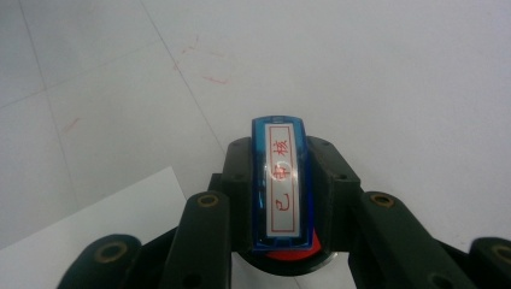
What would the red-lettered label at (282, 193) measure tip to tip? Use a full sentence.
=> Taking its longest dimension, the red-lettered label at (282, 193) measures about 0.039 meters.
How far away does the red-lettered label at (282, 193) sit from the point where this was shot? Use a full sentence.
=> The red-lettered label at (282, 193) appears at a camera distance of 0.086 meters.
